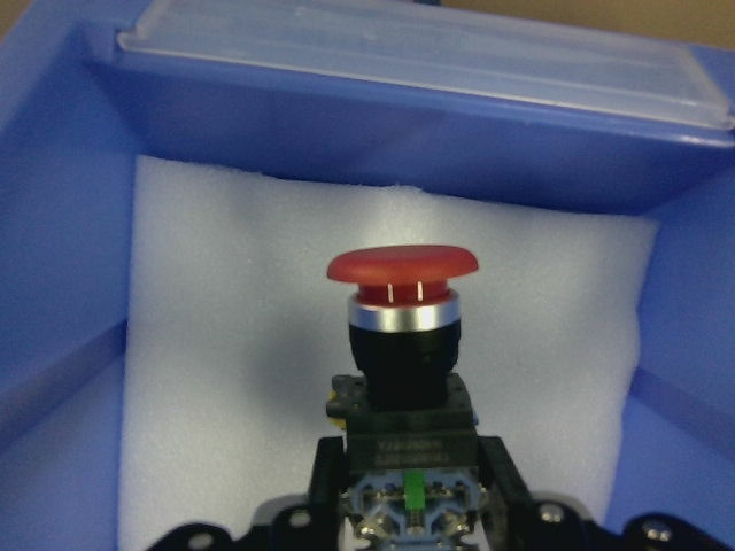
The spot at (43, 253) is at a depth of 12.4cm.
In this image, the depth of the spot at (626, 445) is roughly 19.1cm.
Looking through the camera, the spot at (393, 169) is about 16.8cm away.
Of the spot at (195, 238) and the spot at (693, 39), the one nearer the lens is the spot at (195, 238).
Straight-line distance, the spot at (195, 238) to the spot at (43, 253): 5.2cm.
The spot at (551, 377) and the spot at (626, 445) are 3.7cm apart.
